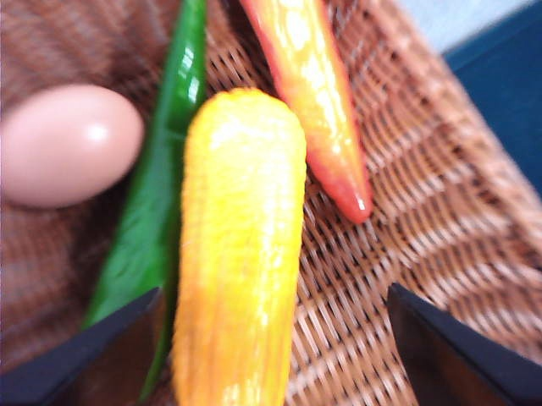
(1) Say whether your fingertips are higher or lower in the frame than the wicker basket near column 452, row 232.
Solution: lower
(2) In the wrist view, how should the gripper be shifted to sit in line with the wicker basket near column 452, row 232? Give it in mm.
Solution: 70 mm to the right / 5 mm up
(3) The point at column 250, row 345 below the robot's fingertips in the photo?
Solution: yes
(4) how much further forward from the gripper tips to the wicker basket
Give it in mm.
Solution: 38 mm
